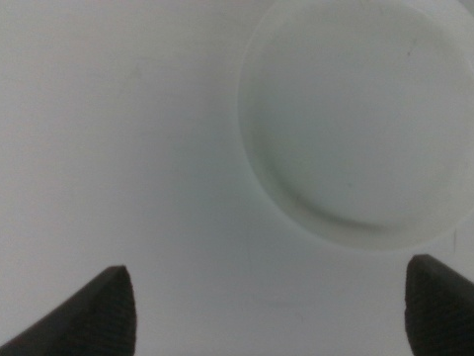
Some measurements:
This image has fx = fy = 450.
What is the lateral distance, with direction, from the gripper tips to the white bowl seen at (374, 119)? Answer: right by 75 mm
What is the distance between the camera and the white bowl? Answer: 305 mm
